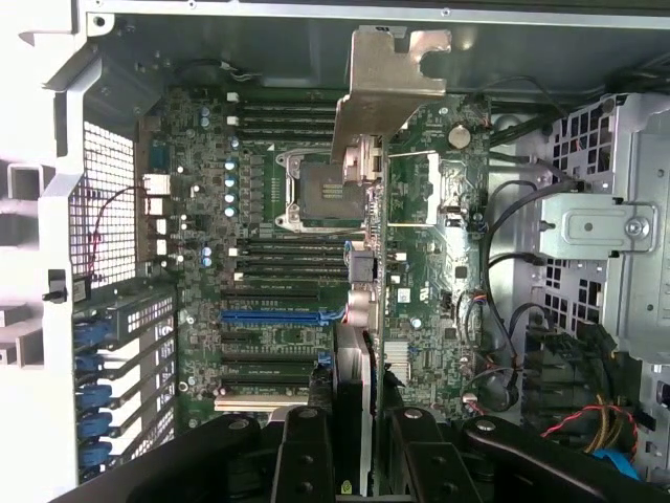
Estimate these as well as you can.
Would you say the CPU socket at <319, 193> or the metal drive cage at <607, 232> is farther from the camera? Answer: The CPU socket.
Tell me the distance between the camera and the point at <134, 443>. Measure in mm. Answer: Approx. 301 mm.
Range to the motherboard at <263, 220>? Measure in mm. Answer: Approx. 375 mm.
